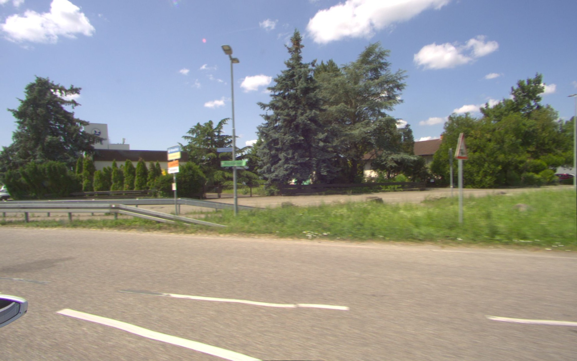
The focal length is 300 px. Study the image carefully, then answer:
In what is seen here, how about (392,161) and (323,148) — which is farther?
(392,161)

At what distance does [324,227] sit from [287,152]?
58.1ft

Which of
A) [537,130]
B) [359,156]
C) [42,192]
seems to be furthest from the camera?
[537,130]

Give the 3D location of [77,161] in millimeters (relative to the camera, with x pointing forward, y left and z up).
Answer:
(24130, 17326, 1889)

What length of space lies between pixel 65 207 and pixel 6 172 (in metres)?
16.6

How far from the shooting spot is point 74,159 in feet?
77.6

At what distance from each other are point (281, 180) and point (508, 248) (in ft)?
64.2

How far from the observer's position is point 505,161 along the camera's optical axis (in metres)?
33.5

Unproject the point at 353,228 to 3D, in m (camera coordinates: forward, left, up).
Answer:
(8.44, -1.86, -1.17)

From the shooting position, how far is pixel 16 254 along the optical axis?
658 cm

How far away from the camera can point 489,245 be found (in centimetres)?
721

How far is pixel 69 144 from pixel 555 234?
1210 inches

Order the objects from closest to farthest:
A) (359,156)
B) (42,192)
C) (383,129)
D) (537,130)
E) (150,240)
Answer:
(150,240), (42,192), (359,156), (383,129), (537,130)

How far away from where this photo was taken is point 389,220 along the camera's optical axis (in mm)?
9126

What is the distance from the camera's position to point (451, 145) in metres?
36.1

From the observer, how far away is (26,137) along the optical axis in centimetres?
2315

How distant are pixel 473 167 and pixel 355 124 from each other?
14.5m

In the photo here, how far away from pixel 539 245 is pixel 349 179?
26379 millimetres

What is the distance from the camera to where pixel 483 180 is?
112 ft

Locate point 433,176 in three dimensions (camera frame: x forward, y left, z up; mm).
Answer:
(39810, -19529, 1197)

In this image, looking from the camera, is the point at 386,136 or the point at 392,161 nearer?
the point at 392,161

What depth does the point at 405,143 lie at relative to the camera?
34.7 meters

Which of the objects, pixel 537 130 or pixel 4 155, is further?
pixel 537 130
